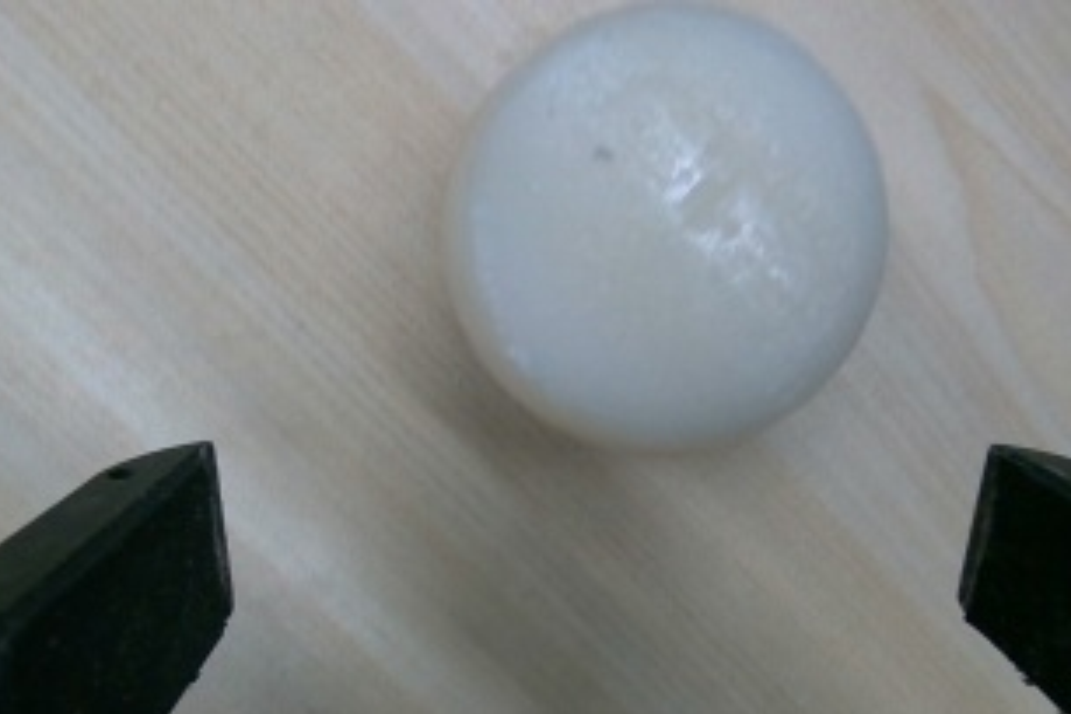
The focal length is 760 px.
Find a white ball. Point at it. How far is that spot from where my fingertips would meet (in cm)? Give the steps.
Where the fingertips would meet: at (587, 463), depth ≈ 11.2 cm
White ball: at (666, 218), depth ≈ 10.1 cm
Forward = object depth − fingertip depth = 10.1 − 11.2 = -1.1 cm
Right of the fingertips ≈ 1.0 cm
Down from the fingertips ≈ -3.3 cm
Total distance = √(forward² + right² + down²) = √((-1.1)² + 1.0² + (-3.3)²) = 3.6 cm
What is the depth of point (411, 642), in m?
0.14
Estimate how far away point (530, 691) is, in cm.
14.1
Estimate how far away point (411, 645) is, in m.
0.14
